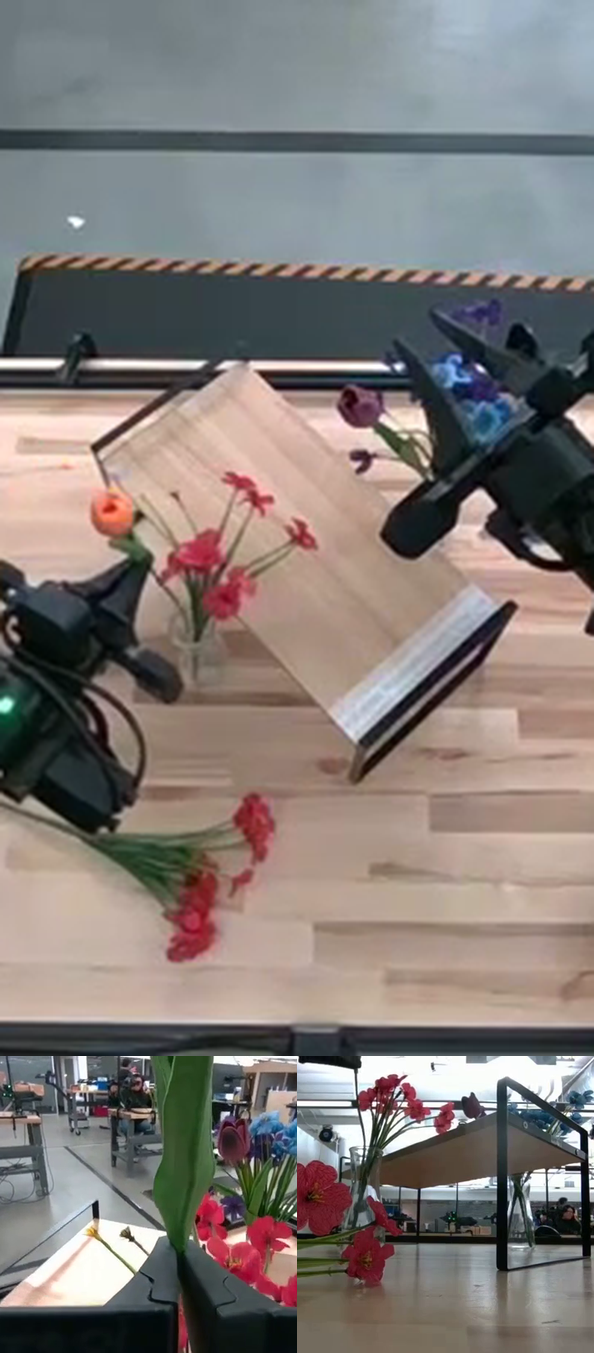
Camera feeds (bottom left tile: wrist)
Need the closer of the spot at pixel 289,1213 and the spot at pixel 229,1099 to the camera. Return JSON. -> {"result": "spot at pixel 289,1213"}
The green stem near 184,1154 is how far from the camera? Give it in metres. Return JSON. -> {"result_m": 0.09}
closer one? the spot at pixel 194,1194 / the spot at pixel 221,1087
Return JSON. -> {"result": "spot at pixel 194,1194"}
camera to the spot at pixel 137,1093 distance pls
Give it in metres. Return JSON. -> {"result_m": 3.64}
